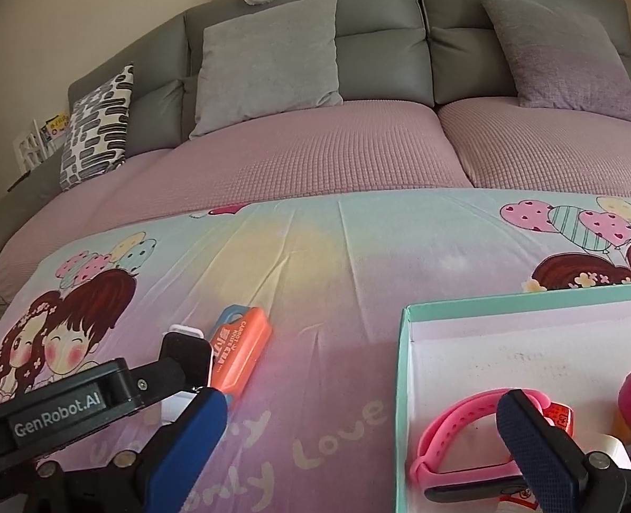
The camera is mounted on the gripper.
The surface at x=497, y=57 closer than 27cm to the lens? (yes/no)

No

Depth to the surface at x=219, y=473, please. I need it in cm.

14.6cm

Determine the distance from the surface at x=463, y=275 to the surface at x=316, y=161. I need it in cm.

30.5cm

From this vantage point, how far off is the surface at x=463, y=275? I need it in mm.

214mm

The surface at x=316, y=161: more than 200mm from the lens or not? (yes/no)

Yes

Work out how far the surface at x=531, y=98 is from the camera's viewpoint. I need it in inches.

21.5in

